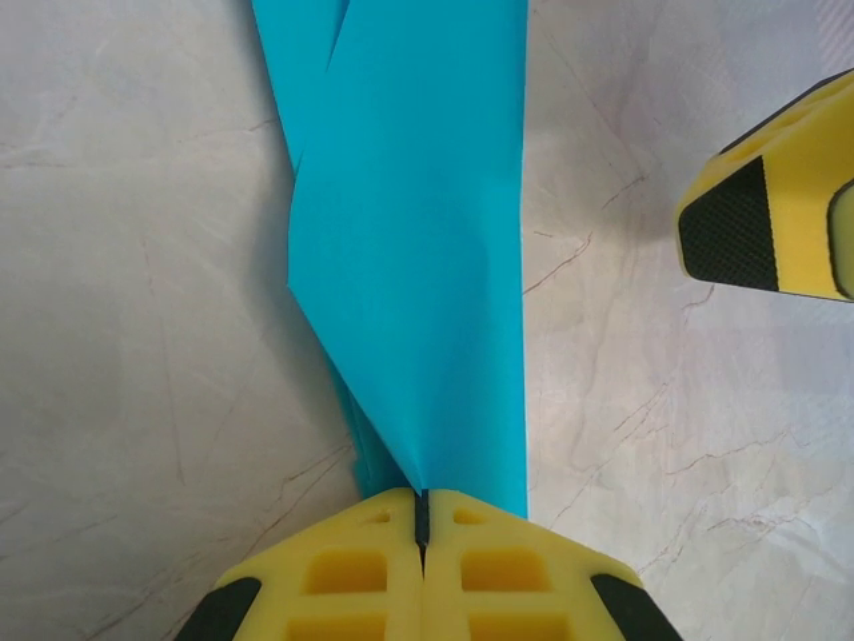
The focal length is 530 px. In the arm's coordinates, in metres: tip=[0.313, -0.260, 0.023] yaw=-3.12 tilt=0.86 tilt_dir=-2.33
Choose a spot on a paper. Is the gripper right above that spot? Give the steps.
Paper: at (404, 257)
Where the gripper would land: (403, 514)
Gap right in the picture: about -0.004 m
Gap up in the picture: about 0.047 m
Picture right, in the arm's axes = (cos(yaw), sin(yaw)) = (cos(-3.12), sin(-3.12)) = (-1.000, -0.022)
Picture up, in the arm's axes = (-sin(yaw), cos(yaw)) = (0.022, -1.000)
Move = gap right * picture right + gap up * picture up = -0.004 * (-1.000, -0.022) + 0.047 * (0.022, -1.000) = (0.005, -0.047) m
Target = tip + move = (0.313, -0.260) + (0.005, -0.047) = (0.318, -0.307) m
Distance to move = sqrt(0.005^2 + (-0.047)^2) = 0.047 m
Lined up (within 0.02 m)? 0.047 >= 0.02, so no
